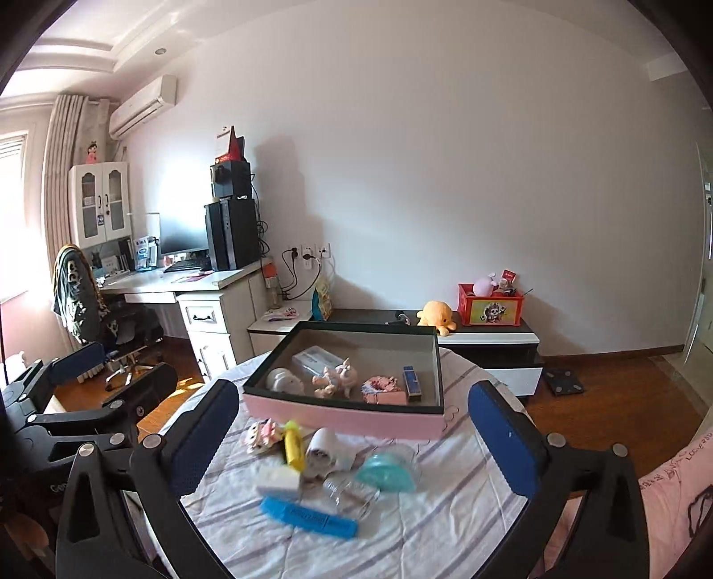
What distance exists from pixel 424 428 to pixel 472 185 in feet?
4.503

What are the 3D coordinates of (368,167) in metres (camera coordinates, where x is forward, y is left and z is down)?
(1.357, -0.091, -0.745)

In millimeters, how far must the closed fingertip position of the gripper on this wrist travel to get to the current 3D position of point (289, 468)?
219

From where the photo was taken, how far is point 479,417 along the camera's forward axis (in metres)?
0.092

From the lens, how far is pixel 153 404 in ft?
0.347

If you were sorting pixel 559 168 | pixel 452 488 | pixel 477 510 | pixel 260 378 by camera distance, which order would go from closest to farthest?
pixel 477 510
pixel 452 488
pixel 260 378
pixel 559 168

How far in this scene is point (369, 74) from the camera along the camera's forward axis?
1157 mm

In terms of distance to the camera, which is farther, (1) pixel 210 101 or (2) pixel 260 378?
(1) pixel 210 101

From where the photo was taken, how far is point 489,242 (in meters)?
1.359

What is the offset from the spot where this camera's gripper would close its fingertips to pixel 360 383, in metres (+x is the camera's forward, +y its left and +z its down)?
(0.321, -0.014, 0.096)

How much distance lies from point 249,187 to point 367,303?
968 mm

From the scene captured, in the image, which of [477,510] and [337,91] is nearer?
[477,510]

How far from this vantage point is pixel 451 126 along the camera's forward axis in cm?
119.2

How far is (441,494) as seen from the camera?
0.781 feet

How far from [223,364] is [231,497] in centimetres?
118.0

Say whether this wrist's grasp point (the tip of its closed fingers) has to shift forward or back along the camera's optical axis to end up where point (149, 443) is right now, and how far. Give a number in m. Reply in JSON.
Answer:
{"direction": "back", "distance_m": 0.073}

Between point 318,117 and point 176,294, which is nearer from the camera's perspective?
point 176,294

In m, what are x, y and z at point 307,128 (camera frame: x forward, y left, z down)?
(1.331, 0.251, -1.016)

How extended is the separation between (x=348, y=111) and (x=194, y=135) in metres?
1.122

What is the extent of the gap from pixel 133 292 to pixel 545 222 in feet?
8.055

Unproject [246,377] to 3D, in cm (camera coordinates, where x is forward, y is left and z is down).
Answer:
(47.7, 19.6, 13.5)

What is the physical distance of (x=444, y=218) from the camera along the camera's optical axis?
1368mm

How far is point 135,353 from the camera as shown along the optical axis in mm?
1551

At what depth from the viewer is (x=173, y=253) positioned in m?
1.571

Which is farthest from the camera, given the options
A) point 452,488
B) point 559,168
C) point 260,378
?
point 559,168

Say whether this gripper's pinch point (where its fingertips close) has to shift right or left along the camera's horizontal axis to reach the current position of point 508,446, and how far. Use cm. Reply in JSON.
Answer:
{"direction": "right", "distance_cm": 5.0}

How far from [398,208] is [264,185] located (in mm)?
801
